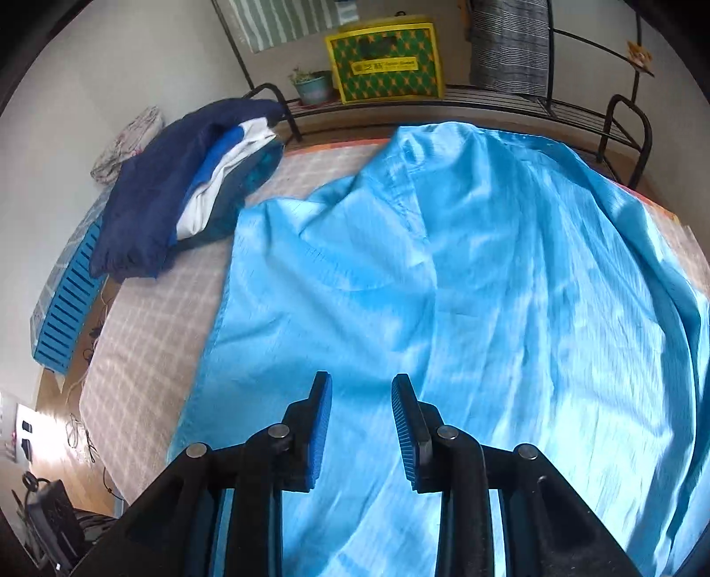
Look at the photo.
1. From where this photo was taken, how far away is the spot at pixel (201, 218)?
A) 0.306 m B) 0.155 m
A
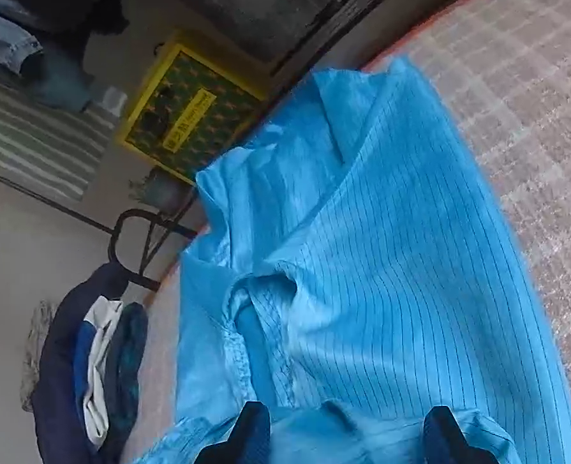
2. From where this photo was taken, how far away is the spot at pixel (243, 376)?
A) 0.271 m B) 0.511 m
A
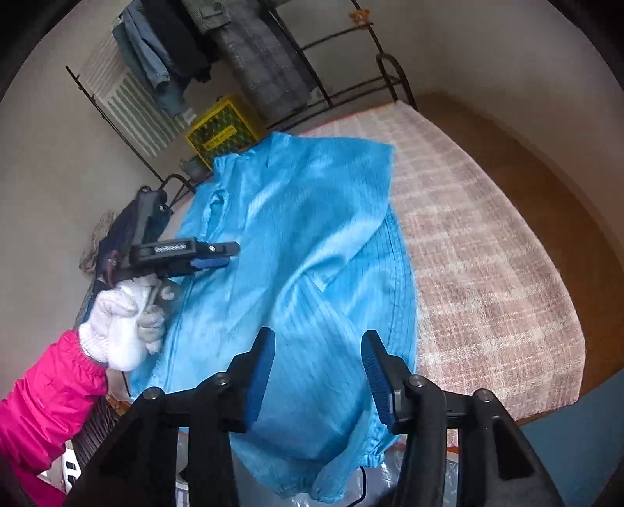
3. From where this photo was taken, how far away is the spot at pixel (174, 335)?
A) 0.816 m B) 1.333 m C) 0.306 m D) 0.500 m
C
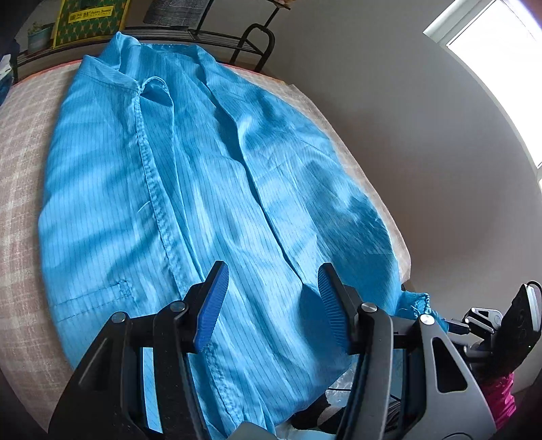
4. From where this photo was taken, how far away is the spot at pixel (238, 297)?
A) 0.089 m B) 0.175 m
B
